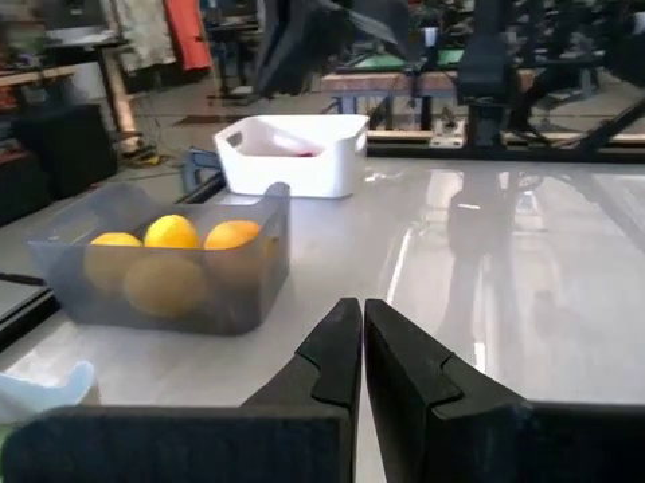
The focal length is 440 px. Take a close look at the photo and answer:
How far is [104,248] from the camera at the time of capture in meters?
0.312

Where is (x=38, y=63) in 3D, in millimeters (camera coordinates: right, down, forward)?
(-2206, -1381, 3374)

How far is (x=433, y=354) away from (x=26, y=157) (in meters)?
3.502

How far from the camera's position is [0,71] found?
3.130 metres

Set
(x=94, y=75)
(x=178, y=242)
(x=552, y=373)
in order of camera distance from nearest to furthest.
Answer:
(x=552, y=373) < (x=178, y=242) < (x=94, y=75)

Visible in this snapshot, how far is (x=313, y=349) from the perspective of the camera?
75 mm

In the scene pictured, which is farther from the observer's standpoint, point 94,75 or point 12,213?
point 94,75

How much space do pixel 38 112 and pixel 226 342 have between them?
3.625 m

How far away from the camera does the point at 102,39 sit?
3.698m

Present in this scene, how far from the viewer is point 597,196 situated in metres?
0.524

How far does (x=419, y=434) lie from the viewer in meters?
0.062

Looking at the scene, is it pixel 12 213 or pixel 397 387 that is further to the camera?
pixel 12 213

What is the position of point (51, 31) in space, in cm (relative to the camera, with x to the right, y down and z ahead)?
(-212.9, -165.3, 341.9)

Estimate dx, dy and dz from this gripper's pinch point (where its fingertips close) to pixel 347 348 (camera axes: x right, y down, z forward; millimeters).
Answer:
(-7, -1, -33)

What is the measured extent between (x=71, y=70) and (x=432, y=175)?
3.802 m

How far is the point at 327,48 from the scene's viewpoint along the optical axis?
33.0 centimetres

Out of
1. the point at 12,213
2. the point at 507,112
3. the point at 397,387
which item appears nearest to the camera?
the point at 397,387

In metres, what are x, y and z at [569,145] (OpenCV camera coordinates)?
(0.369, -0.144, 0.646)

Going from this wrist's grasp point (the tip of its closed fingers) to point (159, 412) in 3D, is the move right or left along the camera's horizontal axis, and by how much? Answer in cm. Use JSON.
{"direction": "left", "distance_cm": 2.4}

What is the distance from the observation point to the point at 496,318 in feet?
1.113

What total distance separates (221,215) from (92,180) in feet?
11.021

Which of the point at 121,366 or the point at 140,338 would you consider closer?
the point at 121,366

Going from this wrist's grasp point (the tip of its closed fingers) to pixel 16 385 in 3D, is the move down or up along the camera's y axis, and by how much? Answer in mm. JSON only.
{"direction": "down", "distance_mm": 58}

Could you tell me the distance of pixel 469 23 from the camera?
0.595 metres

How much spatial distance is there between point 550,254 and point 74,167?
11.383 feet

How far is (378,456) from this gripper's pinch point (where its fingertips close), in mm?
167

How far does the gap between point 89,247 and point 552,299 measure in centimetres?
36.2
